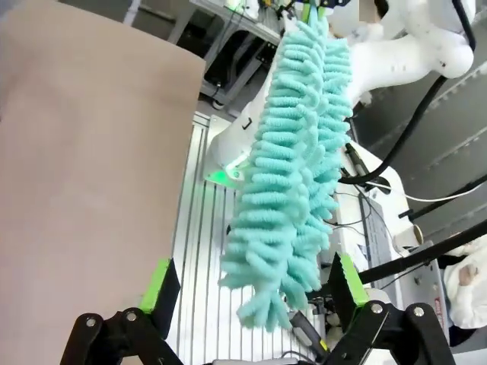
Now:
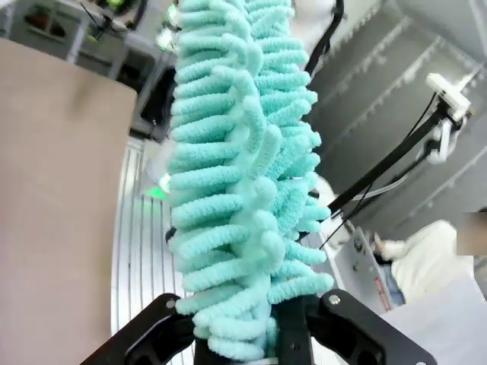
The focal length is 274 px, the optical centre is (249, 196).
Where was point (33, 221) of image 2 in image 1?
[75, 225]
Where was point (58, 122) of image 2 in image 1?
[109, 94]
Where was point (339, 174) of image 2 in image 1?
[405, 160]
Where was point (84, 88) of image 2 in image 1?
[142, 53]
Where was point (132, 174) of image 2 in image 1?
[195, 155]
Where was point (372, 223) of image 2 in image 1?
[430, 218]
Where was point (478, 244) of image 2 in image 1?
out of view
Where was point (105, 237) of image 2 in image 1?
[161, 245]
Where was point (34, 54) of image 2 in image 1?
[83, 13]
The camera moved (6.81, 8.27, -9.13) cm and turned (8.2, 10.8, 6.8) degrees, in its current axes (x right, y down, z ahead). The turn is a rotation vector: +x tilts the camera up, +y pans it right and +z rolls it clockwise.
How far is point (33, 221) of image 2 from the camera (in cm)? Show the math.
Match in image 1: (75, 225)
Lens distortion: too large to triangulate
Estimated depth ~ 38.8 cm
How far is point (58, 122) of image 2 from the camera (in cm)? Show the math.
Match in image 1: (109, 94)
Lens distortion: too large to triangulate
Estimated depth ~ 56.7 cm
